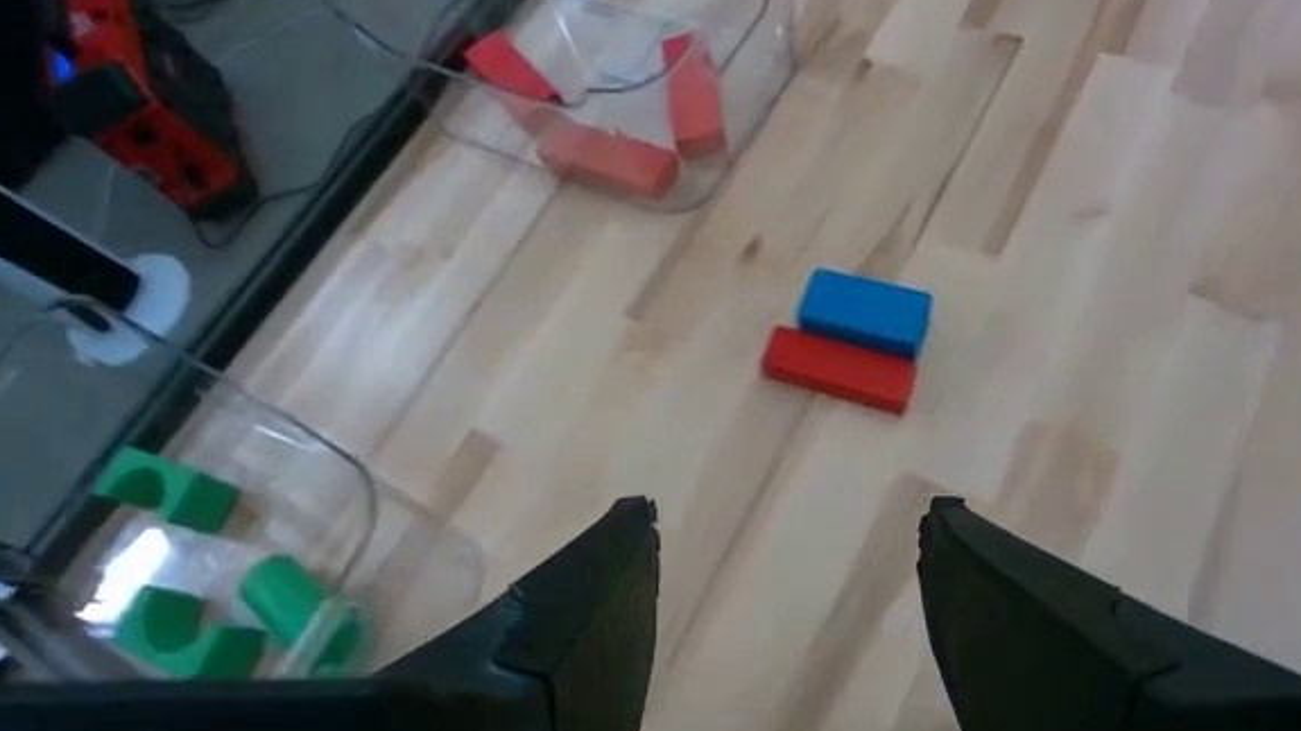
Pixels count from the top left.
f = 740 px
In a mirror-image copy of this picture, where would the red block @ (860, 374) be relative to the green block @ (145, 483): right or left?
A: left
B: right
A
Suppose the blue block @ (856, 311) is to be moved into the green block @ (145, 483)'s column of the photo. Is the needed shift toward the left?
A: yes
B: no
A
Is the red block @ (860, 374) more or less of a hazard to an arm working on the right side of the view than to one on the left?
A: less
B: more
B
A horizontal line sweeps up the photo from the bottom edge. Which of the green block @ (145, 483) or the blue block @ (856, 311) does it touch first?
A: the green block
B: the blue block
A
